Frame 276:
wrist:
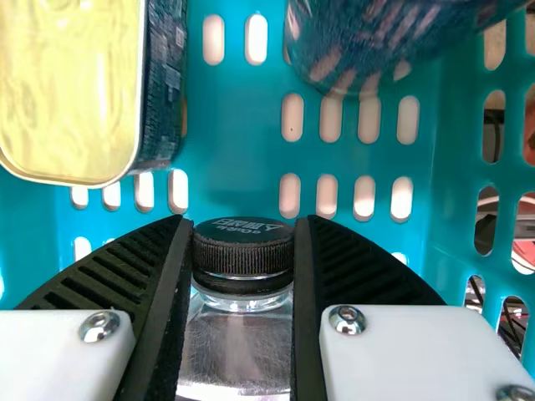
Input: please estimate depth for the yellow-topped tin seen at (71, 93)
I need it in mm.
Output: ~109 millimeters
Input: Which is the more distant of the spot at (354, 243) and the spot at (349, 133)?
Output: The spot at (349, 133)
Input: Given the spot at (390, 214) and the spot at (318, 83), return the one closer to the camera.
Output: The spot at (318, 83)
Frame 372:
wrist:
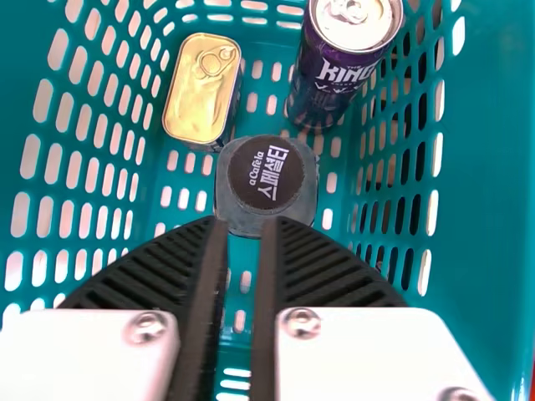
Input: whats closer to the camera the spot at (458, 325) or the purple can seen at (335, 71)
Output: The spot at (458, 325)
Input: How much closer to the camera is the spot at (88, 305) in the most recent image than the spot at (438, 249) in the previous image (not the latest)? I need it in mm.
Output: 71 millimeters
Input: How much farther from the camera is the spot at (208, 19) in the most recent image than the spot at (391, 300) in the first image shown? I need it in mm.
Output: 238 millimeters
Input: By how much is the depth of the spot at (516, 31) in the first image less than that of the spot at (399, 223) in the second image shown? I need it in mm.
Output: 112 millimeters
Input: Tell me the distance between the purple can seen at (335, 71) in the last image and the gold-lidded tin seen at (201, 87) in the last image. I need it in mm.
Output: ~131 millimeters
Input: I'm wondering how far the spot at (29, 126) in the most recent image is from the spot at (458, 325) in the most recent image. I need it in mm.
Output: ~244 millimeters
